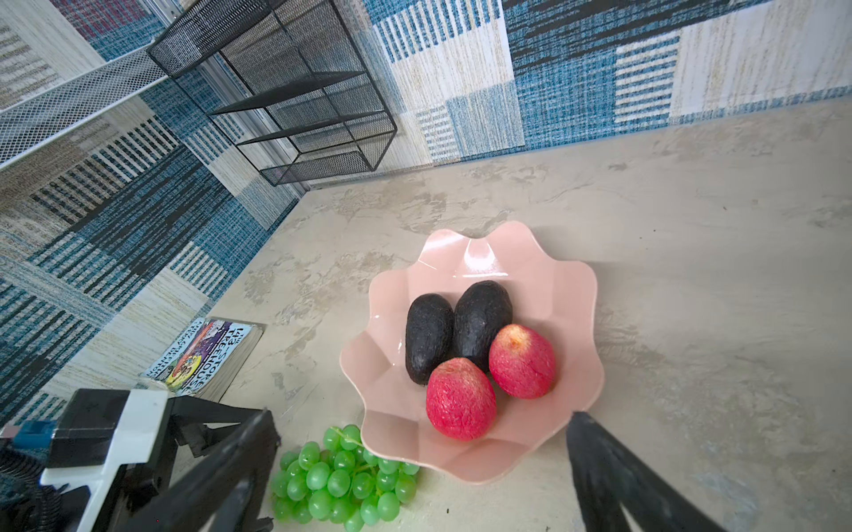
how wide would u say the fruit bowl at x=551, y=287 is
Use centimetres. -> It's about 24.1 centimetres across.
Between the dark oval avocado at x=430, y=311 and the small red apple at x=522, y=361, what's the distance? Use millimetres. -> roughly 107 millimetres
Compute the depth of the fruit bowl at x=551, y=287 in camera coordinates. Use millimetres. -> I'd estimate 298 millimetres.
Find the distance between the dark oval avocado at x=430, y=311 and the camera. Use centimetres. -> It's about 31.5 centimetres away.
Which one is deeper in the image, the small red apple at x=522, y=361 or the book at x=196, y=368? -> That would be the book.
